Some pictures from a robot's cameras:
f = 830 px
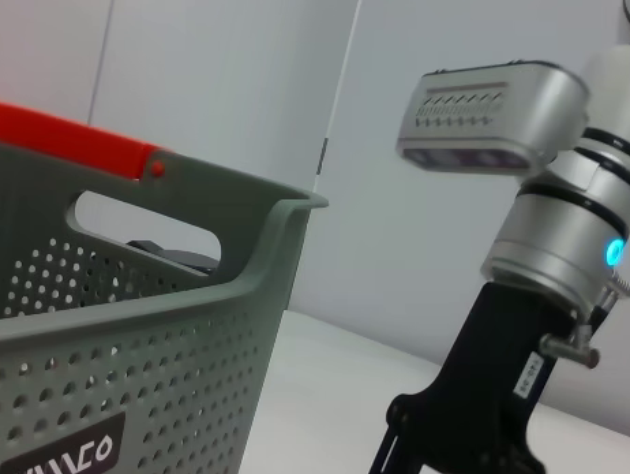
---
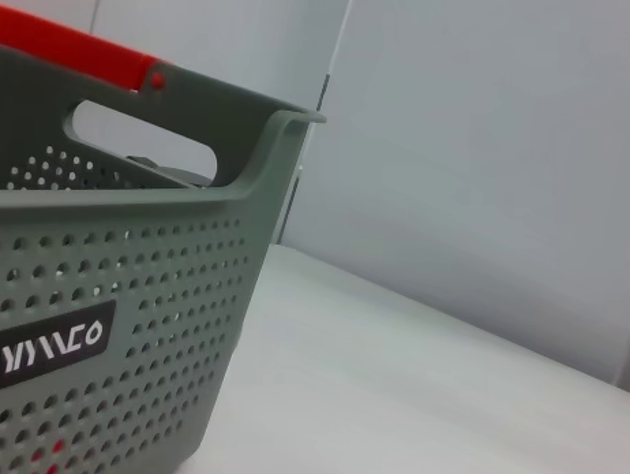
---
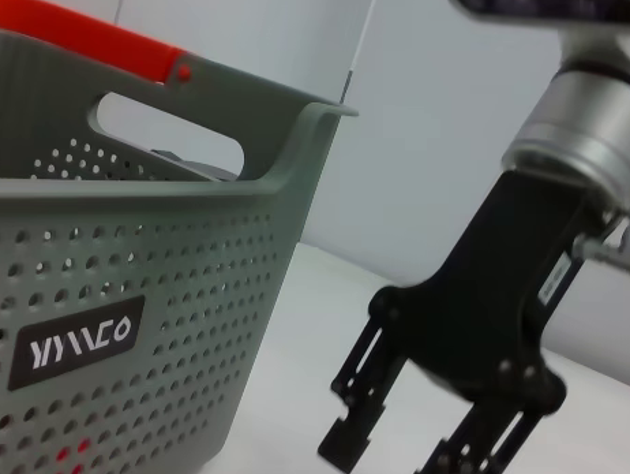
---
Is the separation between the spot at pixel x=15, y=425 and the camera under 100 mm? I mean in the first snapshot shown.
no
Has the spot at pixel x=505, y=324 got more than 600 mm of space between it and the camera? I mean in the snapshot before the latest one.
yes
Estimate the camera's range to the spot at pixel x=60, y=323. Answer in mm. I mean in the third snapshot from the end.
247
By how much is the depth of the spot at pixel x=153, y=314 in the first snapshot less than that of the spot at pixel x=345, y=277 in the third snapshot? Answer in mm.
596
